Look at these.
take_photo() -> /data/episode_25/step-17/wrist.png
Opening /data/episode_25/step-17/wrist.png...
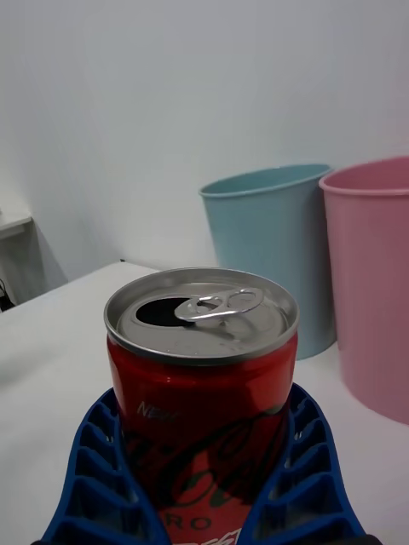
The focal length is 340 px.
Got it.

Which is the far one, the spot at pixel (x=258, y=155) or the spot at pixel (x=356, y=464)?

The spot at pixel (x=258, y=155)

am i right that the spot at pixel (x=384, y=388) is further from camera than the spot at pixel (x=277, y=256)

No

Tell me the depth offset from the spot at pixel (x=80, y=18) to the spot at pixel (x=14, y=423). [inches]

-9.8 inches

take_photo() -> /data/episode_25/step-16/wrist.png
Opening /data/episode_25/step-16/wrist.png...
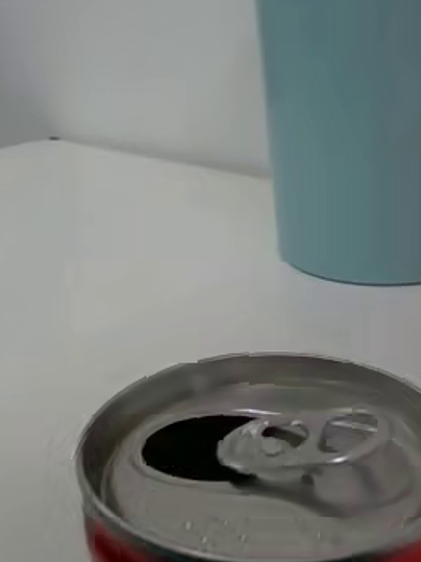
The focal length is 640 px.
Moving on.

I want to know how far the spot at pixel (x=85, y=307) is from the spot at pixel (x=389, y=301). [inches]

7.1 inches

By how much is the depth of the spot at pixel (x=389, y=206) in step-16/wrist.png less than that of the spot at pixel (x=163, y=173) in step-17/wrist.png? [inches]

12.6 inches

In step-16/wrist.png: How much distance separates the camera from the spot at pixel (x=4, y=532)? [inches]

8.7 inches

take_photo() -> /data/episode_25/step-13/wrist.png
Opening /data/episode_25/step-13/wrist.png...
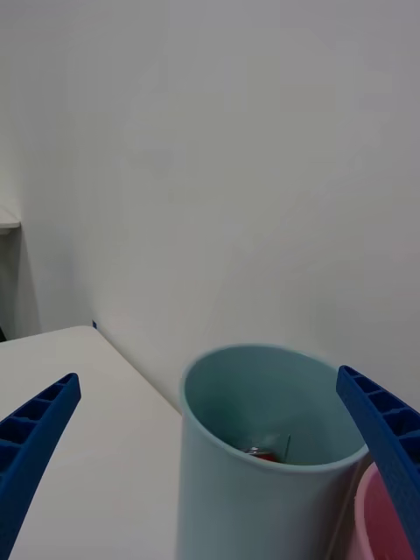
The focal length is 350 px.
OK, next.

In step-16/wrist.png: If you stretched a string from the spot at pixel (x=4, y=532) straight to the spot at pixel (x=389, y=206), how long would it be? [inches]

10.0 inches

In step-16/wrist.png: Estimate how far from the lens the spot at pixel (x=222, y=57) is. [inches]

24.3 inches

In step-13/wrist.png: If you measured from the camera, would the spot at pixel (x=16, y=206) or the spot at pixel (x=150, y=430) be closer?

The spot at pixel (x=150, y=430)

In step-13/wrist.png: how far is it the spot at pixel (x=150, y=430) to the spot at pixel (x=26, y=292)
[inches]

39.0 inches

